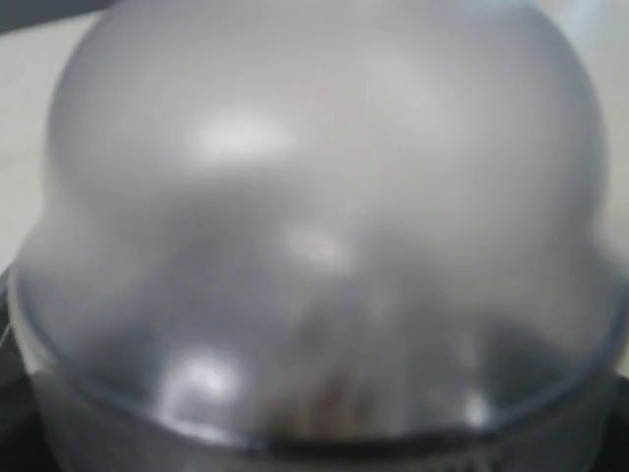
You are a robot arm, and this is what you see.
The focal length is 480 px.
> depth from camera for pixel x=17, y=77
In m, please. Reply in plain English.
It's about 0.441 m away.
